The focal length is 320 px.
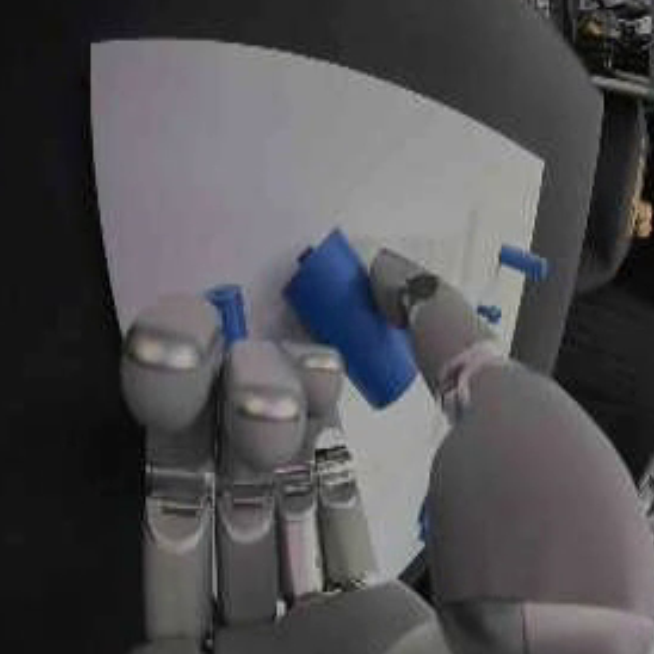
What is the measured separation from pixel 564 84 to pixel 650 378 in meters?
1.791

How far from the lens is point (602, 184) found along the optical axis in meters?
0.981

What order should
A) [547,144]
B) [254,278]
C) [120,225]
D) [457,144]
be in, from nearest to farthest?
[120,225] → [254,278] → [457,144] → [547,144]

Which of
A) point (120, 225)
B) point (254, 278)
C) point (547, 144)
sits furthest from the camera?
point (547, 144)

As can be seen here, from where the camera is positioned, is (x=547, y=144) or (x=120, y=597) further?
(x=547, y=144)

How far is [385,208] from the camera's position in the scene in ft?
0.564

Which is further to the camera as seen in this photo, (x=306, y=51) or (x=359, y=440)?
(x=359, y=440)

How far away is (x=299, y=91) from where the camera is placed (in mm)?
127

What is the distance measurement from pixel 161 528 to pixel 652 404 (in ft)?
6.335

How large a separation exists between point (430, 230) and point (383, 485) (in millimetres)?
157

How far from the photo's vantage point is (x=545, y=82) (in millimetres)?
260

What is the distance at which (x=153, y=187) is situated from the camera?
0.342 feet

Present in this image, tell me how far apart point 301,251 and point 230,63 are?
0.235 ft

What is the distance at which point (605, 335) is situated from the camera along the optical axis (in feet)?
5.028

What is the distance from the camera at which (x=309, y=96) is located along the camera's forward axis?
0.429 ft

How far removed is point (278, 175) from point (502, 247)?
21.6 cm

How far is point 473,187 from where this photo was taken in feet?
0.710

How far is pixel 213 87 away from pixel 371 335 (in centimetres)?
10.3

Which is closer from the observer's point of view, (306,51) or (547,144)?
(306,51)

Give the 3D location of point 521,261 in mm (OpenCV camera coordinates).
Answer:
(164, -51, 242)

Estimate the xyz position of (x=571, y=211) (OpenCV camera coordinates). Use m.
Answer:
(0.399, -0.176, 0.432)

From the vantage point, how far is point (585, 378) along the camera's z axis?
4.125ft

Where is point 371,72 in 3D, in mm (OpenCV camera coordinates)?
(18, -104, 146)
